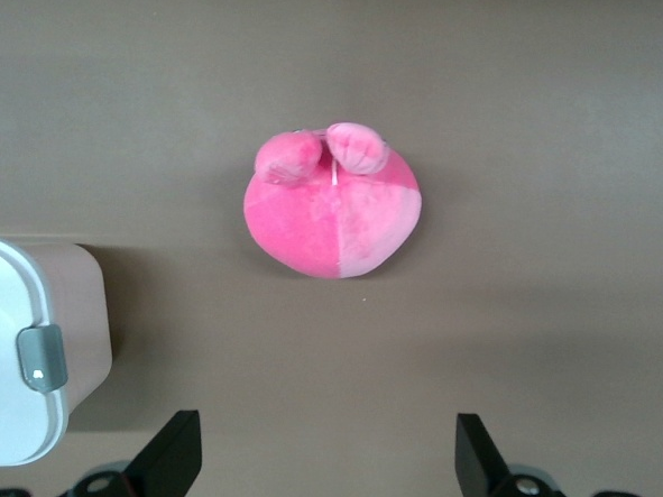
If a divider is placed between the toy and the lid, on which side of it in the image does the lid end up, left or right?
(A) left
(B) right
(A)

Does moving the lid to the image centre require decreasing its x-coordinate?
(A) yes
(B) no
(B)

